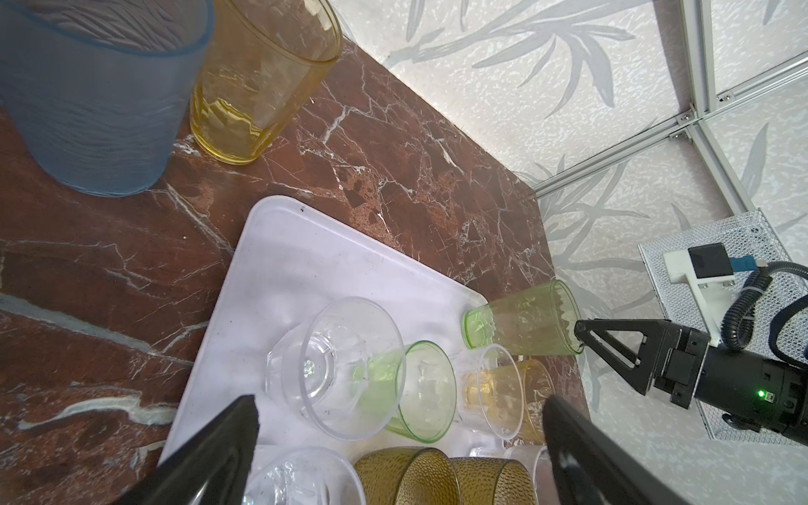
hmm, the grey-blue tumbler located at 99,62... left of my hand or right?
The lateral correction needed for the grey-blue tumbler located at 99,62 is to the left.
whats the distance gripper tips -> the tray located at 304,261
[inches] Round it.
The gap from the gripper tips to the tray located at 304,261 is around 8 in.
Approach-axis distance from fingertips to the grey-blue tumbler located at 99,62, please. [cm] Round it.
The along-axis distance from the fingertips to the grey-blue tumbler located at 99,62 works out to 7 cm.
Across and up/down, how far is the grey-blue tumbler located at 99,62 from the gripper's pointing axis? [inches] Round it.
Aligning the claw with the grey-blue tumbler located at 99,62 in the end effector's frame takes 5 in left and 4 in up.
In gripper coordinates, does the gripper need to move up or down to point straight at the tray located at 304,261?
To aim directly at the tray located at 304,261, the end effector must shift, in its own frame, down.
